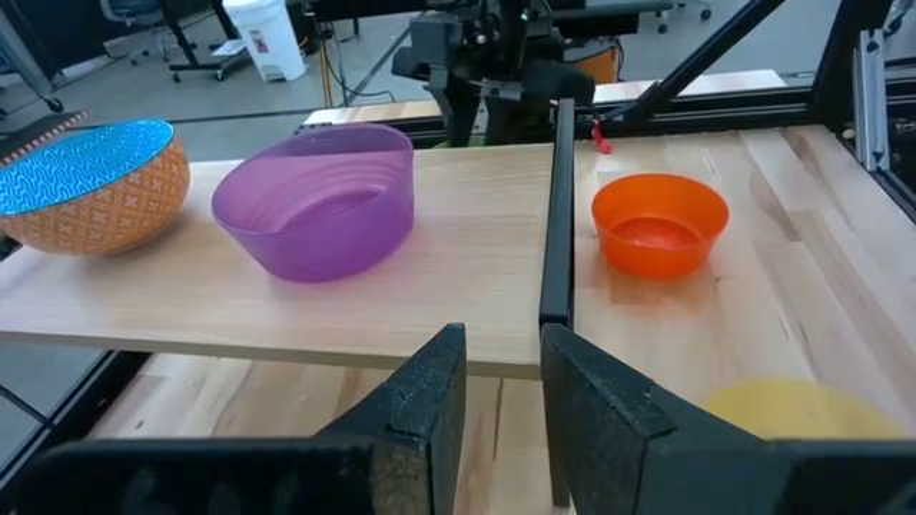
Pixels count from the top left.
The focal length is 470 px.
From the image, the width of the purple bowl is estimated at 0.109 metres.
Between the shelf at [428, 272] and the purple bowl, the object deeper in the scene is the purple bowl.
